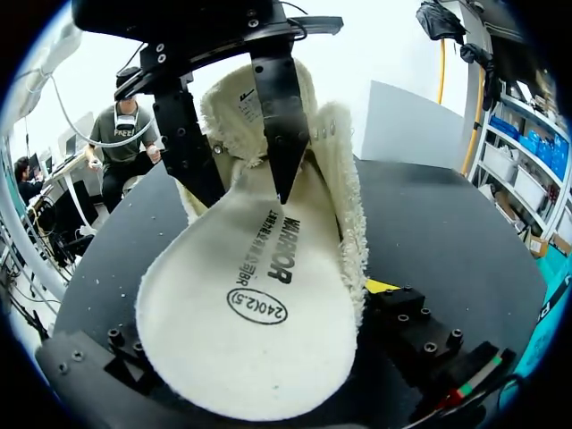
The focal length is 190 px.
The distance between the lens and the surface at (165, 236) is one hundred forty-eight millimetres.
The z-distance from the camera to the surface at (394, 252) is one hundred thirty-nine millimetres.
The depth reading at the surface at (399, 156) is three hundred millimetres.
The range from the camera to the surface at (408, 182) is two hundred forty-two millimetres.
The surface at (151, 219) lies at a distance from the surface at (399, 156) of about three hundred ninety-eight millimetres.
